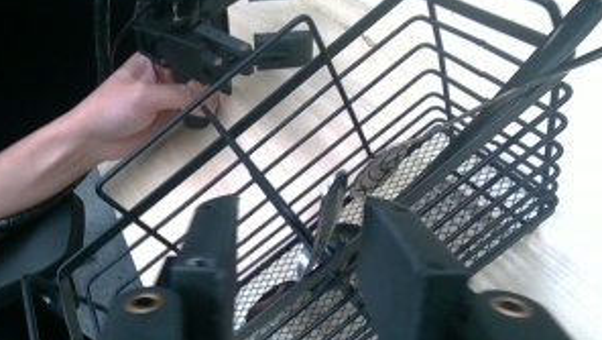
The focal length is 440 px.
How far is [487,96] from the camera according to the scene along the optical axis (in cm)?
30.8

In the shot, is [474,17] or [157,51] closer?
[474,17]

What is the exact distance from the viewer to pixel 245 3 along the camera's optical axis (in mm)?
476

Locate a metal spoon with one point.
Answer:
(379,170)

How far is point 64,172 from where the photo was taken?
1.111 feet

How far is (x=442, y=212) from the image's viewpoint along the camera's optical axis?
0.270 m

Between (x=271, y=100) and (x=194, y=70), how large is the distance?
0.126 m

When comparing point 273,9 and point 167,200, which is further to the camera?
point 273,9

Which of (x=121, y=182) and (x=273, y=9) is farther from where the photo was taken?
(x=273, y=9)

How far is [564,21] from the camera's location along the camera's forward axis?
0.142m

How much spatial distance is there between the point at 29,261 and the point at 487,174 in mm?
336

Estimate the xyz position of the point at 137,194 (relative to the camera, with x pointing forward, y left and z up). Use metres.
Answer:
(0.384, 0.147, -0.022)

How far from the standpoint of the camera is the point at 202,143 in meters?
0.387

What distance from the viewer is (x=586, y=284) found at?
0.750 ft

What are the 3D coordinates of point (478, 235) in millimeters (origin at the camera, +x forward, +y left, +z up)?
(232, -89, -33)

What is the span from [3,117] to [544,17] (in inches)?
43.61

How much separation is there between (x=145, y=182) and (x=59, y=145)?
0.081 m

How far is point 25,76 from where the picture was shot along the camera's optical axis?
0.973m
